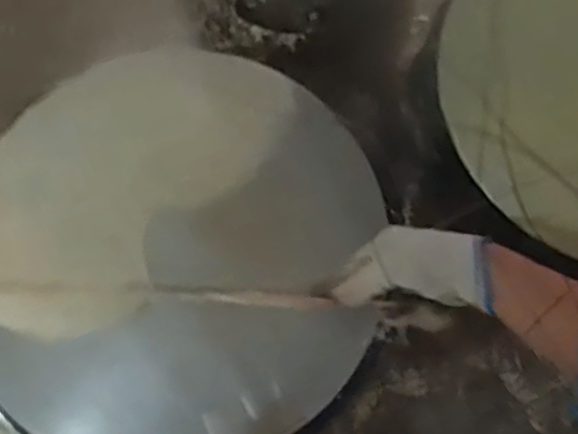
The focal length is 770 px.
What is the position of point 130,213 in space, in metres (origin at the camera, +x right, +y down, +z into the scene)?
(-0.138, -0.002, 0.680)

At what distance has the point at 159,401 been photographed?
0.668 meters

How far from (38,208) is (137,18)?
1026 mm

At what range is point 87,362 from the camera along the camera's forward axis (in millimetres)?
676

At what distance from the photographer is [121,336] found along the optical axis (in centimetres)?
67.6

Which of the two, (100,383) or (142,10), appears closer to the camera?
(100,383)

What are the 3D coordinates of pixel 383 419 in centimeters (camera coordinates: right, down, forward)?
(18.5, 39.4, 148.5)

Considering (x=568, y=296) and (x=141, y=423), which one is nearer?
(x=568, y=296)

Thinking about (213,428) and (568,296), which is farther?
(213,428)

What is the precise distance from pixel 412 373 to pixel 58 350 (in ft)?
3.161

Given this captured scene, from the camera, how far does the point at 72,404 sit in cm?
67.3

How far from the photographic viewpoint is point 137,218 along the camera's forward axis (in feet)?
2.232

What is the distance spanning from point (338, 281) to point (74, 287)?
0.757 ft

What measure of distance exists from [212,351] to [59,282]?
0.482ft

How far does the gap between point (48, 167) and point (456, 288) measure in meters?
0.369

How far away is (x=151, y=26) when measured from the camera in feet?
5.294

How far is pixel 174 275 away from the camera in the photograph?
26.65 inches

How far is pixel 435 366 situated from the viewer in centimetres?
151.3

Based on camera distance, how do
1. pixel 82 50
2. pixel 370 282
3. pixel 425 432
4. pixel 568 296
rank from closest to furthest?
pixel 568 296
pixel 370 282
pixel 425 432
pixel 82 50

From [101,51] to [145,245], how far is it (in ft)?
3.536

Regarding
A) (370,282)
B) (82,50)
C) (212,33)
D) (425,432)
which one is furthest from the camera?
(82,50)

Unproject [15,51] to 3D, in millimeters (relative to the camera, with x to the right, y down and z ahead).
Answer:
(-591, -357, 1706)

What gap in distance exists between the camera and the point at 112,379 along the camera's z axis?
67.4 cm
